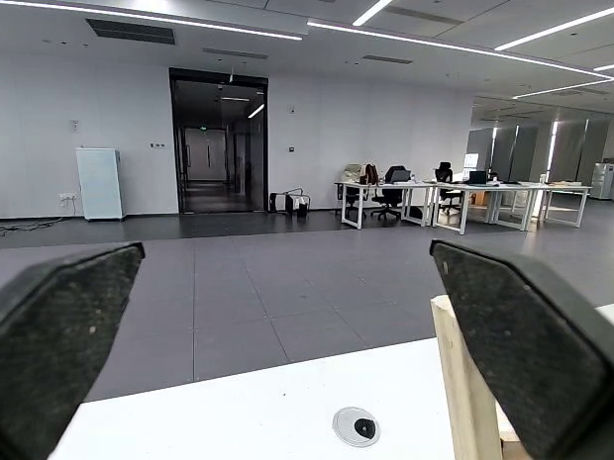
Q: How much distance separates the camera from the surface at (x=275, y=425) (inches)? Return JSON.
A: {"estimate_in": 14.4}
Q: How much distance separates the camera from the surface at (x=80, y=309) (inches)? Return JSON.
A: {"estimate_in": 2.7}
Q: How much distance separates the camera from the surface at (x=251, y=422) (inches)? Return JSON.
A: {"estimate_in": 14.5}
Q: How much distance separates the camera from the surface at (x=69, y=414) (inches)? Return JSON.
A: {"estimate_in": 2.5}
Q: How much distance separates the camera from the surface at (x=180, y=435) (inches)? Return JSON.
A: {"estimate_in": 13.7}
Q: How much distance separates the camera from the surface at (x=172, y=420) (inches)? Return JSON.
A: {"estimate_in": 14.5}
